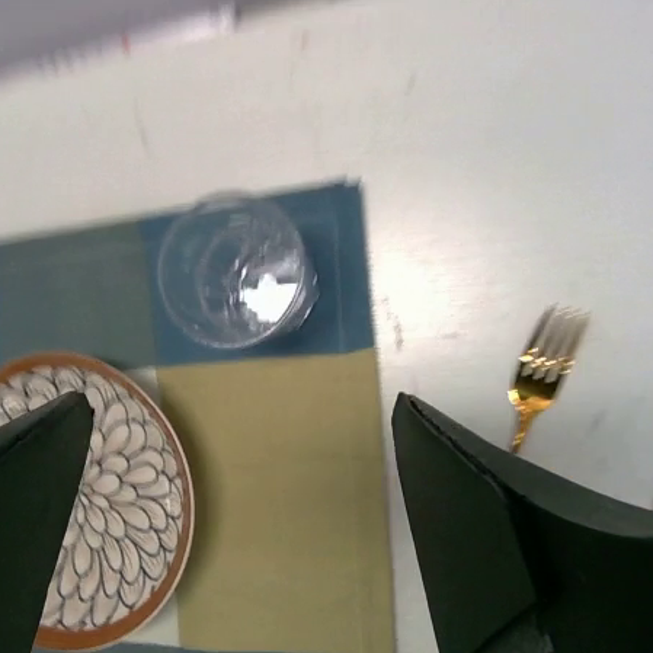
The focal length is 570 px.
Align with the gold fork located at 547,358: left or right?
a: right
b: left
a: right
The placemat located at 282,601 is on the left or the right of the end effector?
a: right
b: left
a: right
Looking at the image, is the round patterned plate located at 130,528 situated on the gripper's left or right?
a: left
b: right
a: left
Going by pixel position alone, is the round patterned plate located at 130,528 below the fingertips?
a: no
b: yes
b: yes
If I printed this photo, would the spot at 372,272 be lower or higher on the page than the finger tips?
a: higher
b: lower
a: higher
